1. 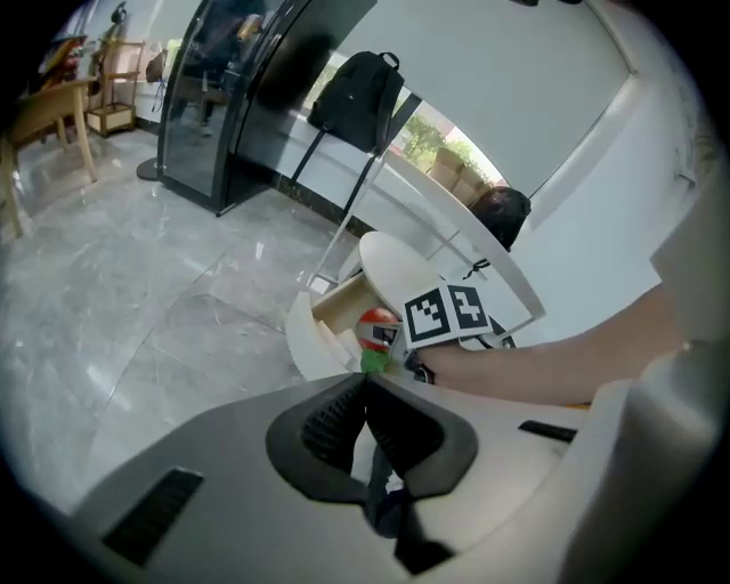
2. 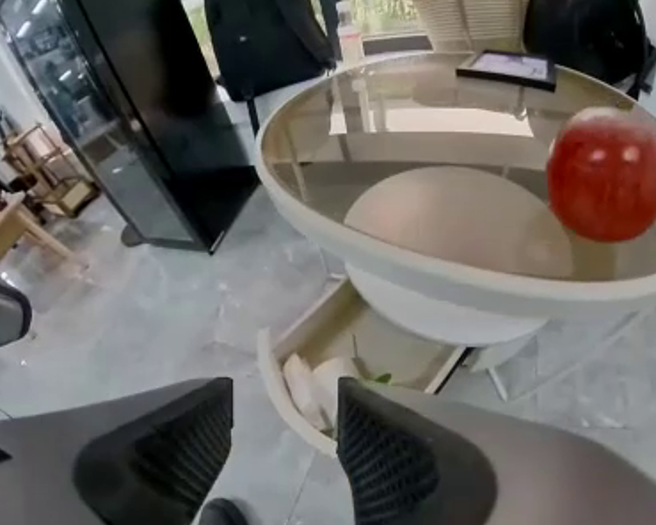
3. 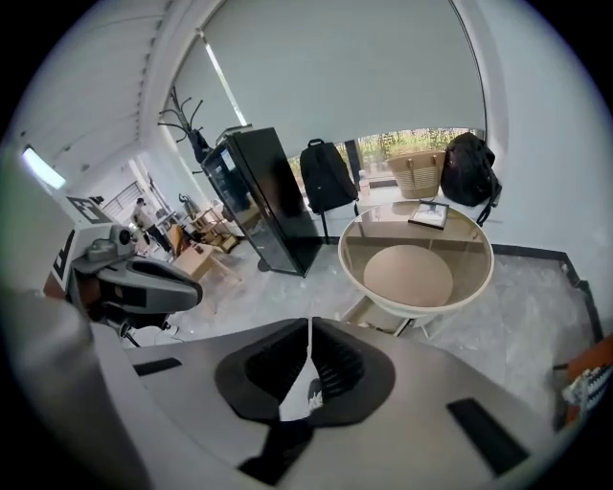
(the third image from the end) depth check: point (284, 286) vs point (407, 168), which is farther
point (284, 286)
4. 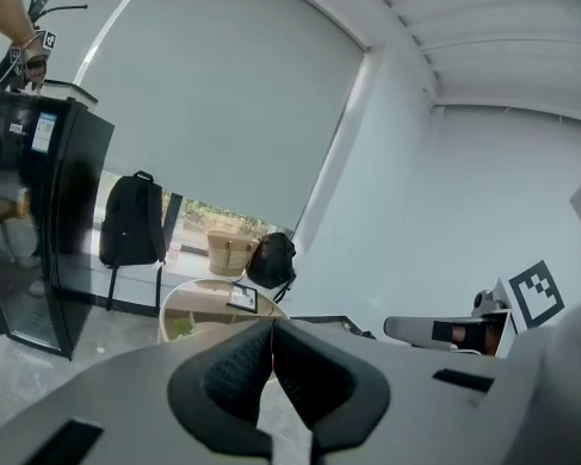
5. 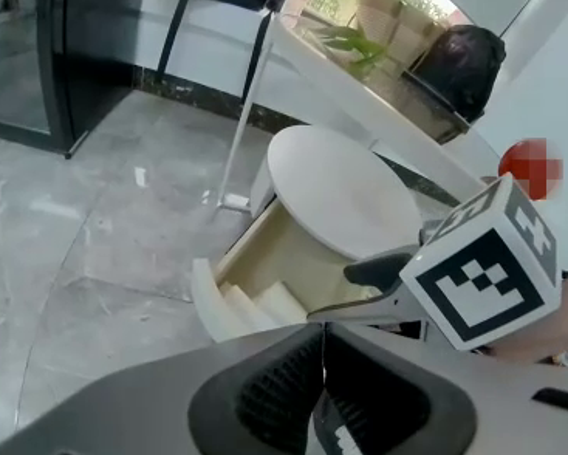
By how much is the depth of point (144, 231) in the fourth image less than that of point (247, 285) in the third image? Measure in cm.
60.5
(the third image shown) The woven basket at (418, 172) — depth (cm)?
70.8
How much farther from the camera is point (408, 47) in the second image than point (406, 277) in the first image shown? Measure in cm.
25.6
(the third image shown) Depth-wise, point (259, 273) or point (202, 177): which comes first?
point (259, 273)
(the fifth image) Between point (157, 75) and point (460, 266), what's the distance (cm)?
90.9
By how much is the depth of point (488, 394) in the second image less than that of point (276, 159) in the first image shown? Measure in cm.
20.5
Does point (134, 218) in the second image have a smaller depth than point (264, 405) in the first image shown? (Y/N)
N
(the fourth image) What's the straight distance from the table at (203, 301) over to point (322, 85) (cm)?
176.6
